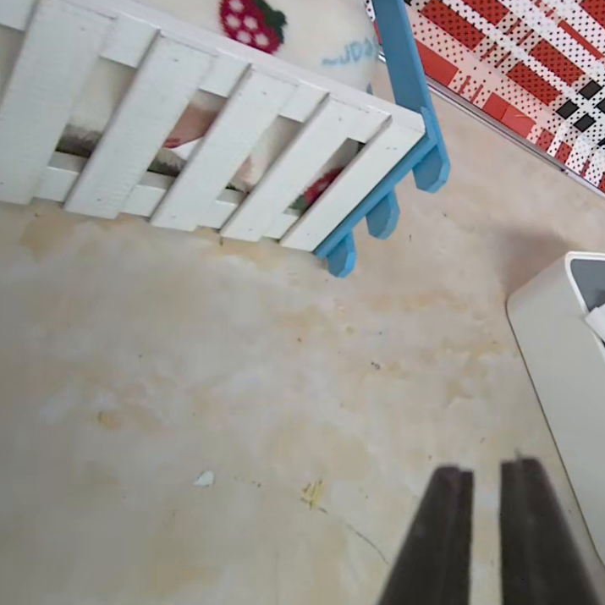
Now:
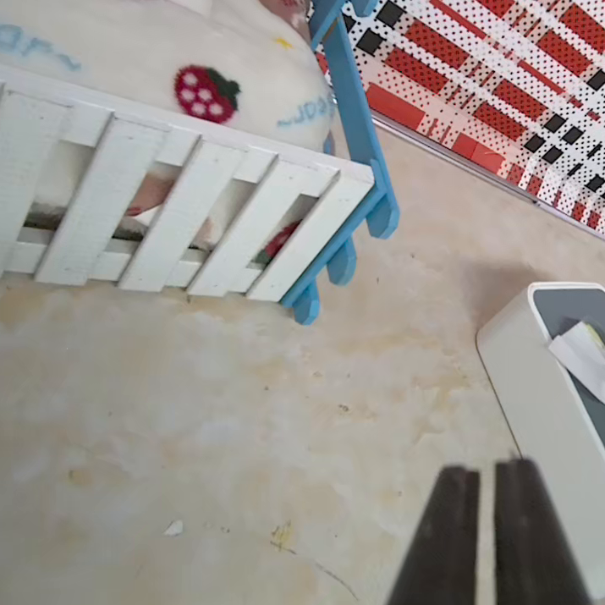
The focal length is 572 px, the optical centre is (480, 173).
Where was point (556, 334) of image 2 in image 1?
[593, 306]
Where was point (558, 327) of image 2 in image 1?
[595, 298]
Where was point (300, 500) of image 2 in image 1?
[332, 458]
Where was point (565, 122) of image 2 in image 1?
[601, 89]
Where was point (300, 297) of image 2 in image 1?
[336, 248]
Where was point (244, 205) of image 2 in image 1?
[287, 145]
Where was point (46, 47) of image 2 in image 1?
out of view
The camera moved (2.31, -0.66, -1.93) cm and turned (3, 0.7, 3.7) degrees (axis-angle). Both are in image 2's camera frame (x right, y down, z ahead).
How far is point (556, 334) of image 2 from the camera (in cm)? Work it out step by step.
Same point in image 1: (593, 306)
Lens distortion: small, but non-square pixels can throw off triangulation
Depth: about 39.8 cm
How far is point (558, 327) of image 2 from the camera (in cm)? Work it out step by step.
Same point in image 1: (595, 298)
Lens distortion: small, but non-square pixels can throw off triangulation
Depth: about 40.5 cm
